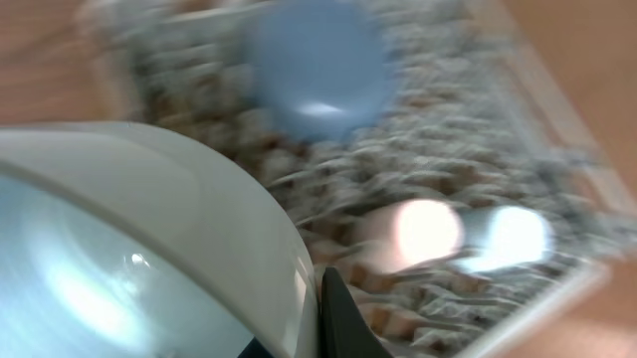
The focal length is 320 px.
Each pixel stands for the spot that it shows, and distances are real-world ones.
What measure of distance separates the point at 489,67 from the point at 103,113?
521 millimetres

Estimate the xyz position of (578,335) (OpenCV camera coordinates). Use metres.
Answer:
(0.339, 0.204, 0.412)

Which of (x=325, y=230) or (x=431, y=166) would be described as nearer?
(x=325, y=230)

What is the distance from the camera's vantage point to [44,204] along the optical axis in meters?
0.101

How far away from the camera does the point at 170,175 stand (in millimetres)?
75

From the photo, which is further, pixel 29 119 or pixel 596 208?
pixel 596 208

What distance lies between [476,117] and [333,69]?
242mm

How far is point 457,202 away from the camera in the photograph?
1.373ft

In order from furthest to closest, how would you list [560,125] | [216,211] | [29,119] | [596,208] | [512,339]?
[560,125] > [596,208] > [512,339] > [29,119] > [216,211]

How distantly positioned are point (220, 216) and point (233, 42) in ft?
1.189

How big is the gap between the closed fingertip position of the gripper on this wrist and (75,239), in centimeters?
8.4

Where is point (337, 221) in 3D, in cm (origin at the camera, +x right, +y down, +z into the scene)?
(2.6, 5.2, 38.1)

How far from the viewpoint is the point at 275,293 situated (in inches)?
2.73

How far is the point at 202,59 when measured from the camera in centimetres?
39.4

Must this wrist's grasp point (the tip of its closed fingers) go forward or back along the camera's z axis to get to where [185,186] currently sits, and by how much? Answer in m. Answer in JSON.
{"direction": "back", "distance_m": 0.019}

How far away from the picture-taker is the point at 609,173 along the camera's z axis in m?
0.446

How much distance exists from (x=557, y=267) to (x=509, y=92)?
0.807ft

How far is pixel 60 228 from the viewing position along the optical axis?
0.106 meters

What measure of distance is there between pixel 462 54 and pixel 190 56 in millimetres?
379

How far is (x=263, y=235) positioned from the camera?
0.082 metres

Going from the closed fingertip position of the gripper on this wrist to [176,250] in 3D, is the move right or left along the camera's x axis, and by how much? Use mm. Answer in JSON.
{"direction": "left", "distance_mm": 26}

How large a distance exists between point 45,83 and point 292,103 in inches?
11.52

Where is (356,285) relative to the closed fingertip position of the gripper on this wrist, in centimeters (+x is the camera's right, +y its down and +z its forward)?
(4.7, 8.7, 26.8)

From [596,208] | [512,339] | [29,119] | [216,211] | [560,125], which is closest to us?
[216,211]

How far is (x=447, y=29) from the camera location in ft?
1.559

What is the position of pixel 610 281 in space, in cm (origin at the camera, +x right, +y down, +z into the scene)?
(40.3, 14.3, 43.7)

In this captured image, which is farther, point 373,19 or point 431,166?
point 431,166
